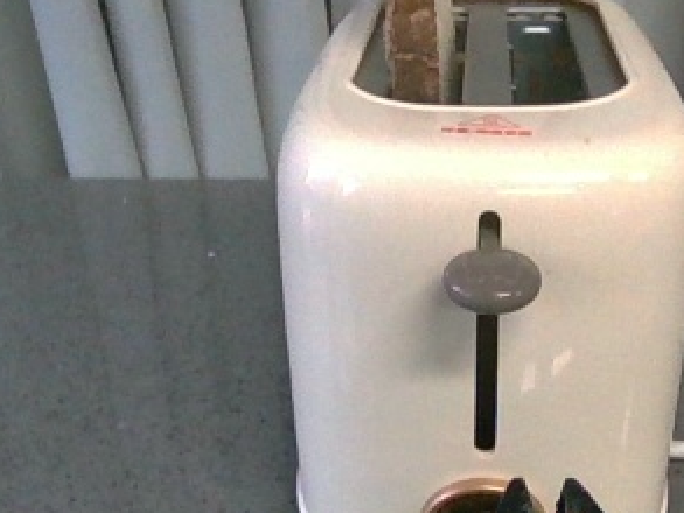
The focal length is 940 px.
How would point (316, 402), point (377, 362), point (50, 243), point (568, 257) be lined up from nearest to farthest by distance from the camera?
point (568, 257)
point (377, 362)
point (316, 402)
point (50, 243)

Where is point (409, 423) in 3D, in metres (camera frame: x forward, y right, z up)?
(0.275, 0.020, -0.050)

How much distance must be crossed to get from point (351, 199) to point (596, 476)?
116mm

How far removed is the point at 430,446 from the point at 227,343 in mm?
209

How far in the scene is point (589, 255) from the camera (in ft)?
0.812

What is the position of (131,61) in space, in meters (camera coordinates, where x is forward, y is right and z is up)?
(0.625, -0.134, 0.125)

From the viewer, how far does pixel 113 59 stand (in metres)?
0.644

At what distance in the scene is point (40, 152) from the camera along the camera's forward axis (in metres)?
0.699

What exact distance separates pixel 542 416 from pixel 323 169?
0.096m

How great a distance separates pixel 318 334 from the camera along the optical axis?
0.277m

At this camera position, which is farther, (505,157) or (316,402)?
(316,402)

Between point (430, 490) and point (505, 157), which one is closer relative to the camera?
point (505, 157)

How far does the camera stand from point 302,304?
28.0 centimetres

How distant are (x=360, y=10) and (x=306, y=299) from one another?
15.0 cm

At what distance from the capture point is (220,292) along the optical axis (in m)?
0.515

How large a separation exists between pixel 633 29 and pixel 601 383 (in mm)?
157

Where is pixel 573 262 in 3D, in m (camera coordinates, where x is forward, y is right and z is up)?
(0.248, 0.063, -0.002)

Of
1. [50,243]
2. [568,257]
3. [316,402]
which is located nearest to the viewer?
[568,257]

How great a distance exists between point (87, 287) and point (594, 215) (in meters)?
0.354

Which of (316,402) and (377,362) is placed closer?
(377,362)

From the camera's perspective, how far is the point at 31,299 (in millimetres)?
523

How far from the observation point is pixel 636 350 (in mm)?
263

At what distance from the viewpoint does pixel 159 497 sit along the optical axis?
37.1cm
